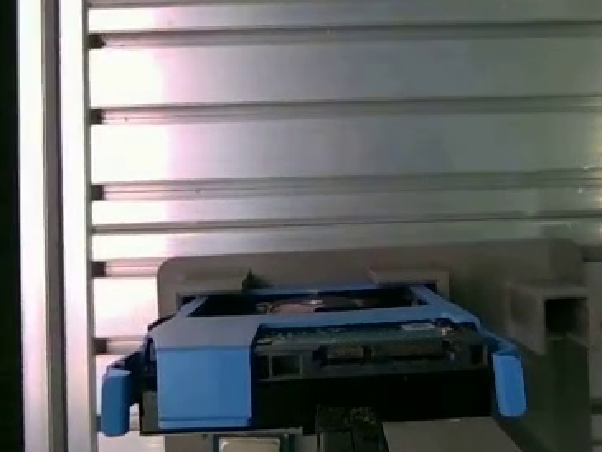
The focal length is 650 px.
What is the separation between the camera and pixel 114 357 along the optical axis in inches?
13.44

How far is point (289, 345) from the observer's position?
0.623ft

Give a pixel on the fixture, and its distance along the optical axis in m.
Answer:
(541, 269), 0.334 m

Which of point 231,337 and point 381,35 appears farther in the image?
point 381,35

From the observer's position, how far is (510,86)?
0.34 m

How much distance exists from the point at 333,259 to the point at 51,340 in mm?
152

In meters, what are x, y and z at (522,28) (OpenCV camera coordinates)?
(0.116, -0.104, 0.334)

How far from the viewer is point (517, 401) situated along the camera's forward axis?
17.7cm

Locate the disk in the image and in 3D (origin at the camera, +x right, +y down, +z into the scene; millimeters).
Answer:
(310, 353), at (3, 36, 187)

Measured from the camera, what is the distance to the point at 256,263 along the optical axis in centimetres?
33.5

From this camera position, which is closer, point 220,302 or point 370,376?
point 370,376

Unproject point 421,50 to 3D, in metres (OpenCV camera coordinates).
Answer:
(0.063, -0.092, 0.335)

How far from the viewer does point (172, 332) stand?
20.7cm

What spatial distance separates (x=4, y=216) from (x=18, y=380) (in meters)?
0.28

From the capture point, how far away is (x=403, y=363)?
0.19m

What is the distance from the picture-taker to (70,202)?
0.34 m

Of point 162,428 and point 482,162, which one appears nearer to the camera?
point 162,428

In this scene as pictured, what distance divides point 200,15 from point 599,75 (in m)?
0.21

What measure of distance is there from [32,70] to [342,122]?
0.538 feet
